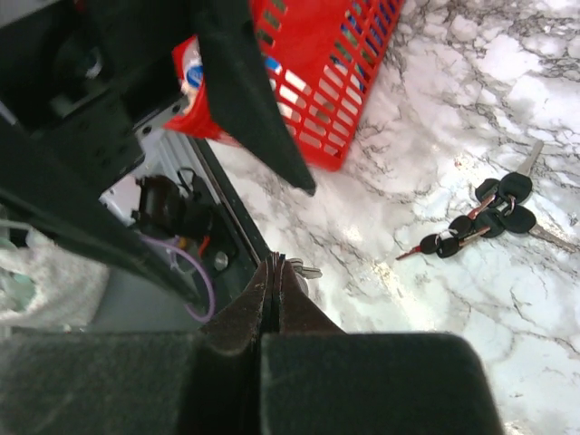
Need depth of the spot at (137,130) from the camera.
It's roughly 7.0 inches from the lens.
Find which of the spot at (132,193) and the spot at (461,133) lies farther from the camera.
That would be the spot at (132,193).
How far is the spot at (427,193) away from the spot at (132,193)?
About 15.1 inches.
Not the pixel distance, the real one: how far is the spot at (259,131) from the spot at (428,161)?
Best guess: 11.1 inches.
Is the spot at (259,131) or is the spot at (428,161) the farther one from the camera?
I'd go with the spot at (428,161).
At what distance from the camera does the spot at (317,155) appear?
I'd estimate 16.2 inches.
